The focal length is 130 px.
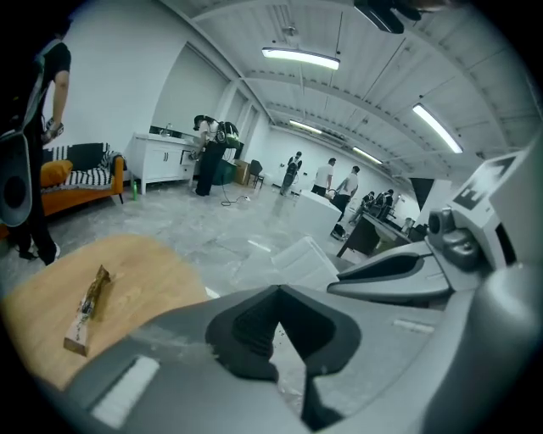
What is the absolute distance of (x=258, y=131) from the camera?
403.1 centimetres

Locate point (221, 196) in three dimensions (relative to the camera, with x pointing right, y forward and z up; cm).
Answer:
(-98.0, 219.6, 46.7)

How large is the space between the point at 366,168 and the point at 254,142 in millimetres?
4320

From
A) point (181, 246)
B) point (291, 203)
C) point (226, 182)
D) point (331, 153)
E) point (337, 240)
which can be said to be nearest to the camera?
point (181, 246)

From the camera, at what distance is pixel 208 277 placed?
0.77 m

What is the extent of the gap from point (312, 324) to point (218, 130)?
80.18 inches

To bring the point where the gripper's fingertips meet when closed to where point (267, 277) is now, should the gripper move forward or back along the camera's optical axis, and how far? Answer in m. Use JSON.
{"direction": "forward", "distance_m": 0.860}

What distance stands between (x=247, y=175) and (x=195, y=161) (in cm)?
180.0

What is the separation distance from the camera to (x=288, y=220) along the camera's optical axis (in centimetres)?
228.3

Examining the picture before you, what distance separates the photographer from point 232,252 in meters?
1.08

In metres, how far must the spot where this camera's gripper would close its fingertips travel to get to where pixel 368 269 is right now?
0.09

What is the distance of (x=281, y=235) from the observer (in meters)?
1.70

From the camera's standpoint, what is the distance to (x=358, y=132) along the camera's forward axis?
2960mm

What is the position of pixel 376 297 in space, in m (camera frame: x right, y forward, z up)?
(0.076, 0.073, -0.057)

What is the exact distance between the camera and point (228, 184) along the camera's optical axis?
3.14 metres

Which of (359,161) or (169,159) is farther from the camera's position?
(359,161)

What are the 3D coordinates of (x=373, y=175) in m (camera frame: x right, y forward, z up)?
(3.829, 4.112, 1.834)

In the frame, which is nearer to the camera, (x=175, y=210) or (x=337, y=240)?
(x=175, y=210)

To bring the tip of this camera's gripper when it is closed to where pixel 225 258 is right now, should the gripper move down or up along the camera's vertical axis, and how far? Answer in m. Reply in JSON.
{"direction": "down", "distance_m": 0.246}

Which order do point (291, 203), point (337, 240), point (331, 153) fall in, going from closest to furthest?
point (337, 240) → point (291, 203) → point (331, 153)

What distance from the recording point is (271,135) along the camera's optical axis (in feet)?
14.86

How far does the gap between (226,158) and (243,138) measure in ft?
3.58

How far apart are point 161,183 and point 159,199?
0.71 meters

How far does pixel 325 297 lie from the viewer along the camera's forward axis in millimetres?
79

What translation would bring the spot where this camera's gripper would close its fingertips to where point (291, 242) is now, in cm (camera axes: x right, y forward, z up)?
(20.0, 151.8, -20.5)

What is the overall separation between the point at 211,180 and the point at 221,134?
29.91 inches

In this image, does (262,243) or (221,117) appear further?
(221,117)
